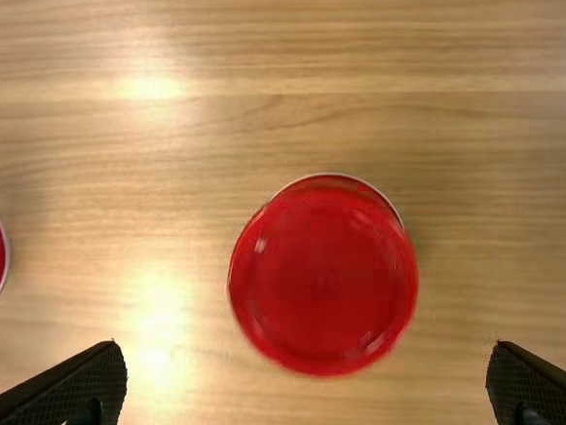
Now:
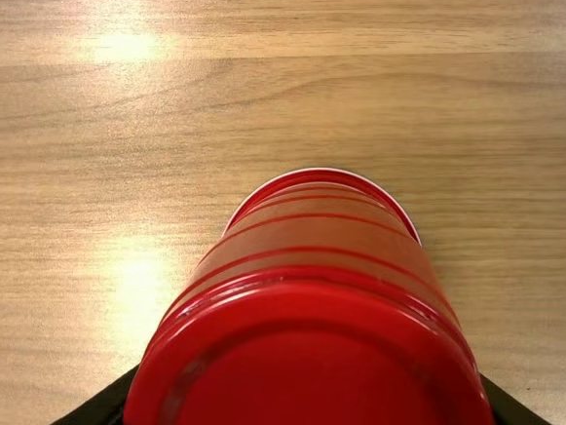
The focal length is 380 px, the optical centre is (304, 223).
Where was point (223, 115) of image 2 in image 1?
[275, 133]
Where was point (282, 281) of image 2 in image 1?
[328, 192]
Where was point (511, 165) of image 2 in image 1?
[481, 170]
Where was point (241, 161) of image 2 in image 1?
[286, 165]
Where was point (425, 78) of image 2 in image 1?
[417, 109]
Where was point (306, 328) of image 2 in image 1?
[340, 216]
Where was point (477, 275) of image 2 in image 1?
[459, 251]
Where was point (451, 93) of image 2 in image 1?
[436, 119]
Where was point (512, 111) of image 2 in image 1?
[480, 132]
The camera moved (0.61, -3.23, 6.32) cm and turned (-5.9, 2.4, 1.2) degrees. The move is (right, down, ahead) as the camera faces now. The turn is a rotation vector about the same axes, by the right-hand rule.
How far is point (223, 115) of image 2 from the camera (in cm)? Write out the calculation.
In image 1: (275, 133)
Lens distortion: small
Without the rotation = (275, 133) rotated by (5.9, -2.4, -1.2) degrees = (255, 91)
Parallax in x = 255 - 223 = 32 px
Pixels from centre = 255 - 304 = -49 px
Depth = (focal length · move right - pixels from centre · move ahead) / parallax = (380 · 0.61 - (-49) · 6.32) / 32 = (231.8 - (-309.68)) / 32 = 541.48 / 32 = 16.9 cm
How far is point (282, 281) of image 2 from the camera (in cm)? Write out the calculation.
In image 1: (328, 192)
Lens distortion: small
Without the rotation = (328, 192) rotated by (5.9, -2.4, -1.2) degrees = (311, 152)
Parallax in y = 152 - 281 = -129 px
Pixels from centre = 152 - 223 = -71 px
Depth = (focal length · move down - pixels from centre · move ahead) / parallax = (380 · (-3.23) - (-71) · 6.32) / (-129) = (-1227.4 - (-448.72)) / (-129) = -778.68 / (-129) = 6.0 cm
